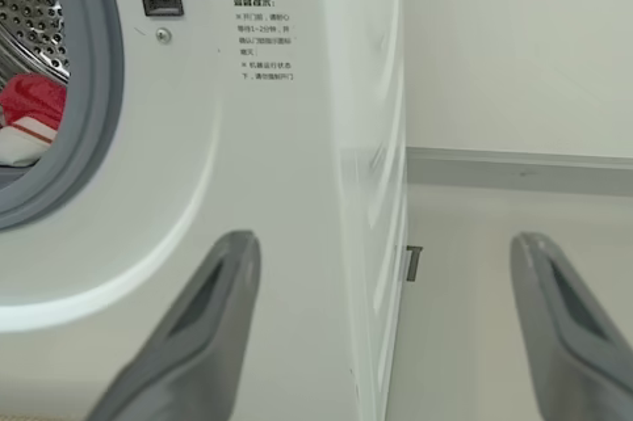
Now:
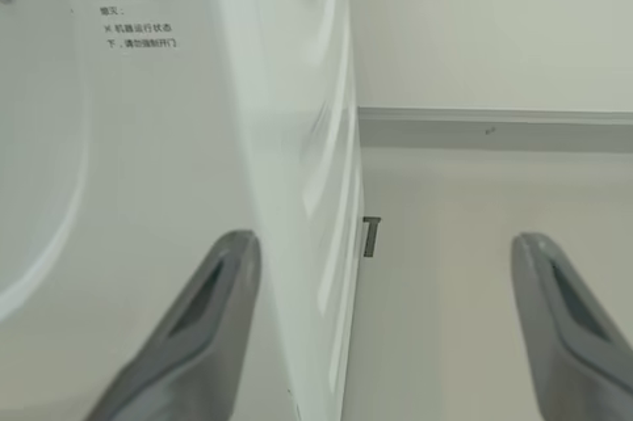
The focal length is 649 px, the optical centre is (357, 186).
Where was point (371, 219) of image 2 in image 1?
[413, 248]
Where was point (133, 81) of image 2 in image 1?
[256, 106]
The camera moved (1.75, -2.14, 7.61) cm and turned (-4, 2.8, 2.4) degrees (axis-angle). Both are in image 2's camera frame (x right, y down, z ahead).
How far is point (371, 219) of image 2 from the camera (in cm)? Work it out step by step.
In image 1: (413, 248)
Lens distortion: small
Corrected for the turn = (413, 248) rotated by (4, -2.8, -2.4) degrees = (383, 201)
Shift in y = 201 − 219 = -18 px
Pixels from centre = 201 − 186 = 15 px
Depth = (focal length × move down − pixels from centre × move ahead) ÷ shift = (649 × (-2.14) − 15 × 7.61) ÷ (-18) = (-1388.86 − 114.15) ÷ (-18) = -1503.01 ÷ (-18) = 83.5 cm
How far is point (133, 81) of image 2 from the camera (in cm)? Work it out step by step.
In image 1: (256, 106)
Lens distortion: small
Corrected for the turn = (256, 106) rotated by (4, -2.8, -2.4) degrees = (218, 64)
Shift in x = 218 − 133 = 85 px
Pixels from centre = 218 − 357 = -139 px
Depth = (focal length × move right − pixels from centre × move ahead) ÷ shift = (649 × 1.75 − (-139) × 7.61) ÷ 85 = (1135.75 − (-1057.79)) ÷ 85 = 2193.54 ÷ 85 = 25.8 cm
